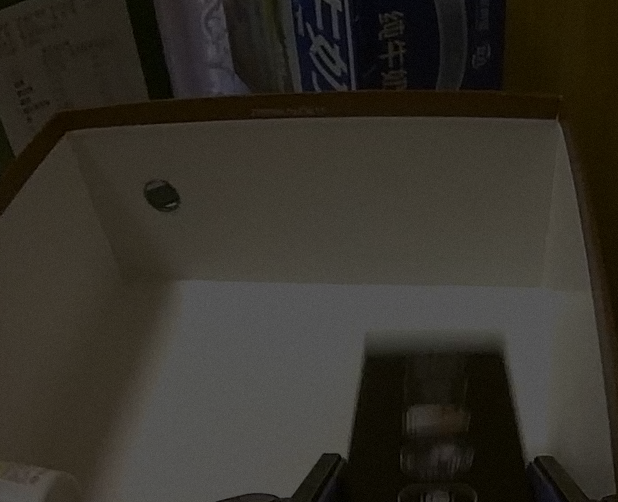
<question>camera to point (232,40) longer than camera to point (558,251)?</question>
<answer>yes</answer>
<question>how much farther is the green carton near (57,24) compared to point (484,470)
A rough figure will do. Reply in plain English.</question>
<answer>The green carton near (57,24) sits 23cm further back.</answer>
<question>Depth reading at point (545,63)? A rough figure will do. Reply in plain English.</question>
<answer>That's 48cm.</answer>
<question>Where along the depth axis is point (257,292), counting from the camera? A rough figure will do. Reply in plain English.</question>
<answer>About 36cm.</answer>
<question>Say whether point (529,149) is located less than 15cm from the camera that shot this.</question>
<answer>no</answer>
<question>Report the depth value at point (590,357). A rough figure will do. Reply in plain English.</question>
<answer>Point (590,357) sits about 19cm away.</answer>
